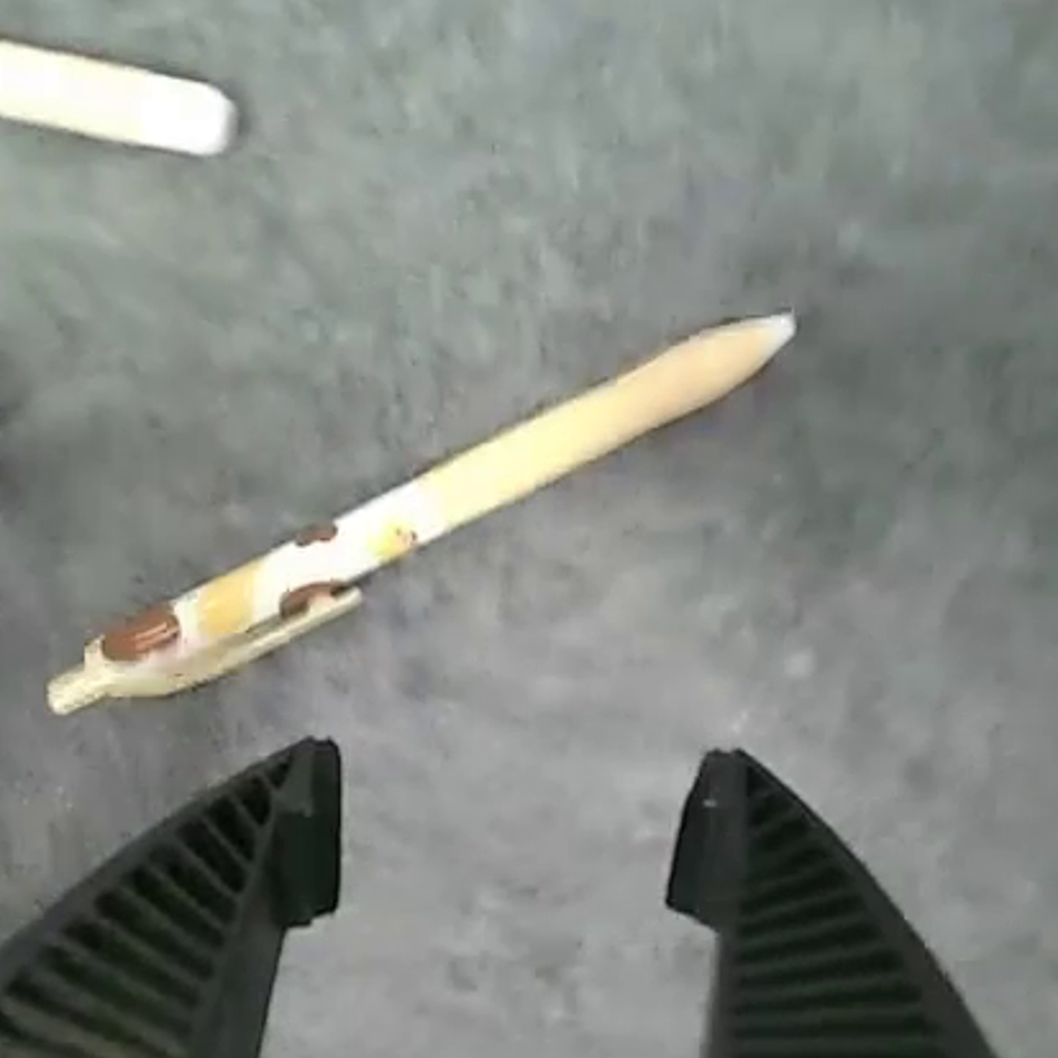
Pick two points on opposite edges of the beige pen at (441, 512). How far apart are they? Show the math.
Physical span ≈ 14.6 cm
Opposite edges: (54, 708), (792, 335)
Span in pixels = √((792 − 54)² + (708 − 335)²) = 827 px
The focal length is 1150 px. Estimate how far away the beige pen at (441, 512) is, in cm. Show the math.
Distance from the camera = focal length × physical span ÷ span in pixels = 1150 × 14.6 ÷ 827 = 20.3 cm
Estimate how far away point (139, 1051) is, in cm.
8.6
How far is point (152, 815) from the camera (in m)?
0.211
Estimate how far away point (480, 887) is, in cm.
20.7
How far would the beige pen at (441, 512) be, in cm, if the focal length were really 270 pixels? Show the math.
Distance from the camera = focal length × physical span ÷ span in pixels = 270 × 14.6 ÷ 827 = 4.8 cm
